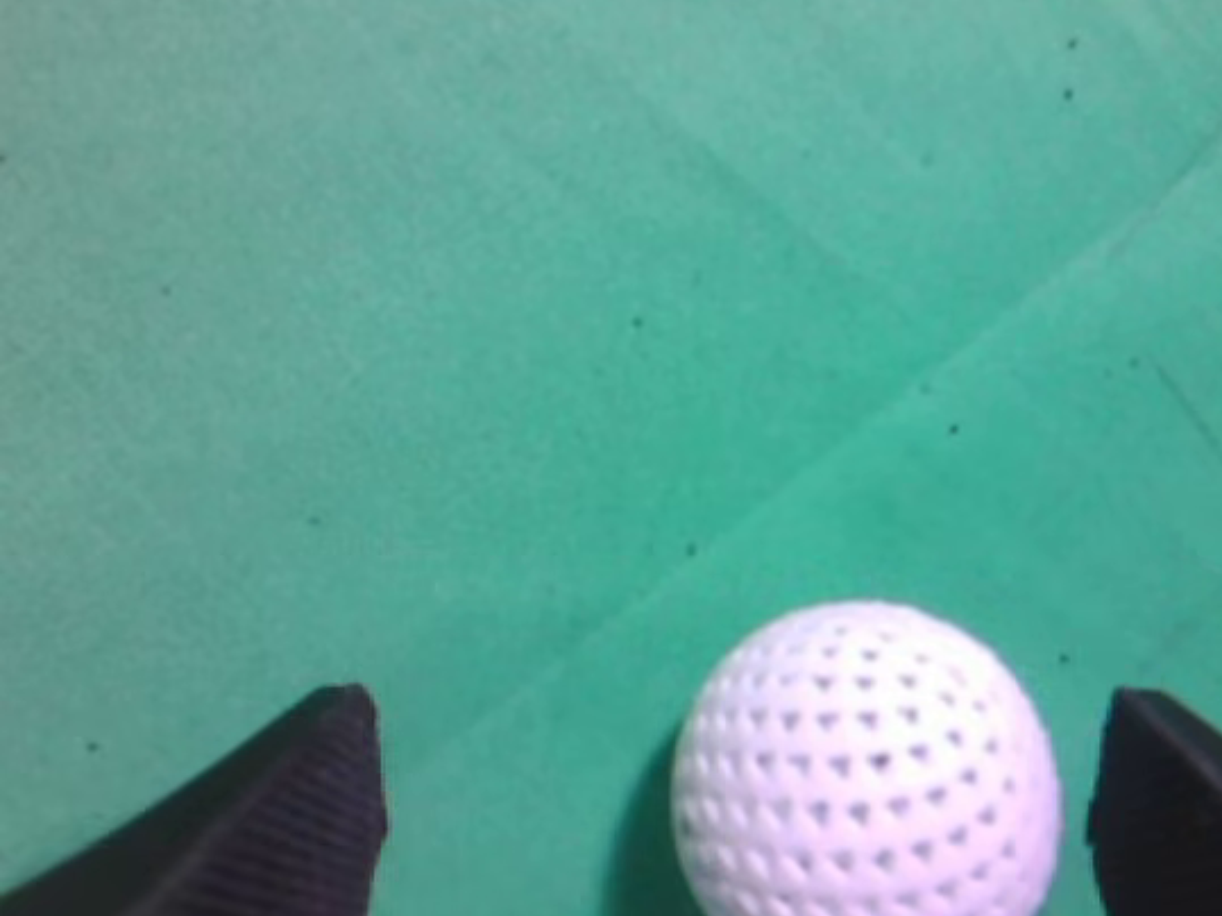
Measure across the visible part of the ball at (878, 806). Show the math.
Actual span ≈ 3.8 cm
Endpoints: (669, 806), (1059, 806)
Span in the image = 1059 - 669 = 390 px
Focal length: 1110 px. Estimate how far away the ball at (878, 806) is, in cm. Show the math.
Distance from the camera = focal length · actual span / span in the image = 1110 · 3.8 / 390 = 10.8 cm
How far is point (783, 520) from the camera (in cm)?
13.8
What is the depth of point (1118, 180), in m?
0.14
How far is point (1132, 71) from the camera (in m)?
0.14
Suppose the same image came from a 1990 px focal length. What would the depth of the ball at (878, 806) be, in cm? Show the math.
Distance from the camera = focal length · actual span / span in the image = 1990 · 3.8 / 390 = 19.4 cm
